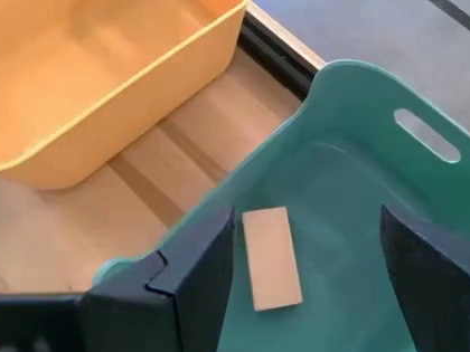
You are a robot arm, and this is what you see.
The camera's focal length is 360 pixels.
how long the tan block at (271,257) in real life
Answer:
6.0 cm
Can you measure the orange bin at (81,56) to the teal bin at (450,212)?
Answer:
29.6 cm
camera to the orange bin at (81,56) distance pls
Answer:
28.2 cm
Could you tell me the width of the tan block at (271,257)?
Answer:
2.9 cm
